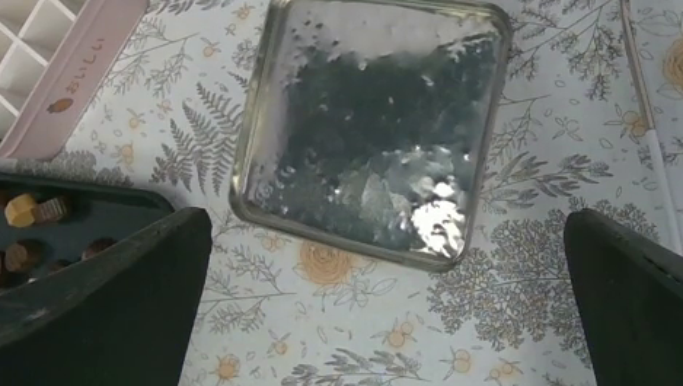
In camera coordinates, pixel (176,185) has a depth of 20.3 in.
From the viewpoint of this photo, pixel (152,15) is 20.8 in away.
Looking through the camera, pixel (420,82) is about 17.3 in away.
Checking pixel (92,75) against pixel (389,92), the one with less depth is pixel (389,92).
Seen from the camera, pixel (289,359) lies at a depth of 18.7 in.
